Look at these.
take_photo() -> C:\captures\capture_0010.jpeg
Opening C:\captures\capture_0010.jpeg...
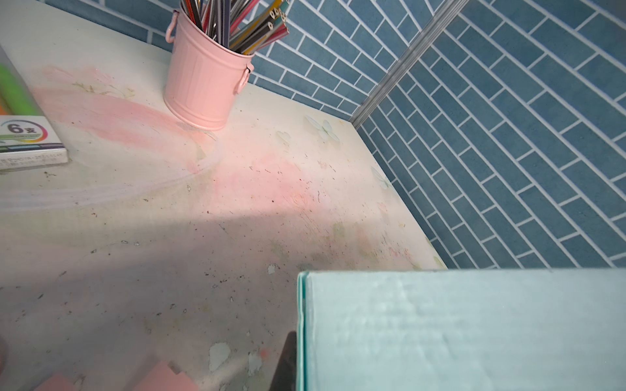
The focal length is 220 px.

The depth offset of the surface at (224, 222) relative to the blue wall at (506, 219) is -29.7 cm.
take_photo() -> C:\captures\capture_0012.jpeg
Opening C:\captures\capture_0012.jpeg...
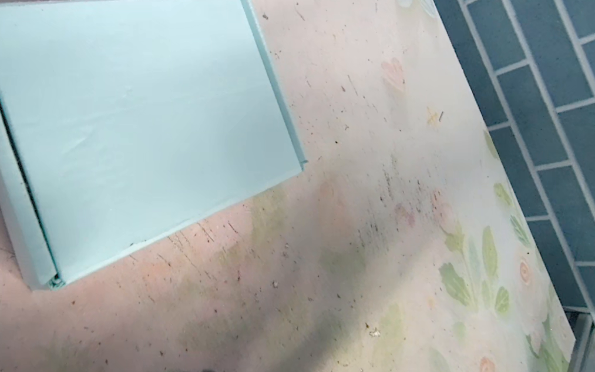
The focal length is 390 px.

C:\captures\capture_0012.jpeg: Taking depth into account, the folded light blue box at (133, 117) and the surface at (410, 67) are 35.4 cm apart.
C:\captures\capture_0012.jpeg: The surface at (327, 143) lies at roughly 32.4 cm from the camera.
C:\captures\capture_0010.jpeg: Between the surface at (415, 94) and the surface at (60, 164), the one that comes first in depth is the surface at (60, 164).
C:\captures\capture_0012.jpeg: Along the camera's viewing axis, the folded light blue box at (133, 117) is 15.8 cm out.
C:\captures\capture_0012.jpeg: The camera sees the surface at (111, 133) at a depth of 15.0 cm.
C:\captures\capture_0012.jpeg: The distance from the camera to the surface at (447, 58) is 52.0 cm.
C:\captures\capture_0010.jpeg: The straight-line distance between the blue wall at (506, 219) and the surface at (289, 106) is 62.6 cm.
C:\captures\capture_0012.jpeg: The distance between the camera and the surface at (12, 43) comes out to 12.6 cm.
